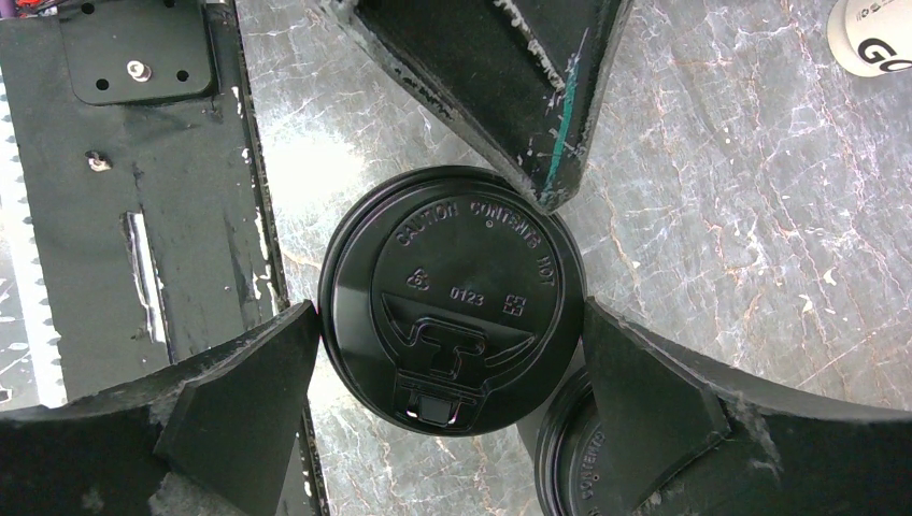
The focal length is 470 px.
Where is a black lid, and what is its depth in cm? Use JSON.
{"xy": [451, 280], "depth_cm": 14.0}
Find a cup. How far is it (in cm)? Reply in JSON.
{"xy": [869, 26], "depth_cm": 28.7}
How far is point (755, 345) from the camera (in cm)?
30.8
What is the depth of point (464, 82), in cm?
9.8
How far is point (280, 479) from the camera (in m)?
0.117
